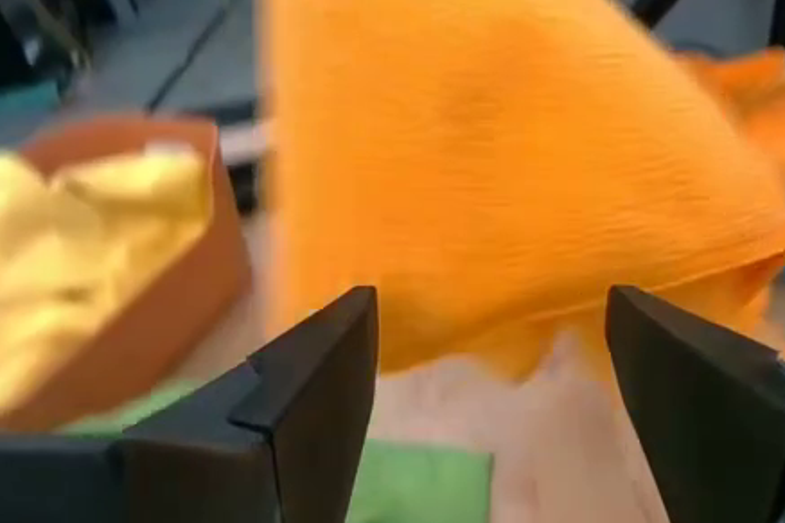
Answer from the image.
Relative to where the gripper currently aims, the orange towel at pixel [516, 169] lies six millimetres right and twenty-one millimetres up.
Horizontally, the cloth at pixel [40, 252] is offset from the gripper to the left.
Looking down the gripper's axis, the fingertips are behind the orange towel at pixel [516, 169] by thirty-two millimetres.
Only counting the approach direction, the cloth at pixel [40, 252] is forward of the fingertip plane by two hundred fifty-nine millimetres.
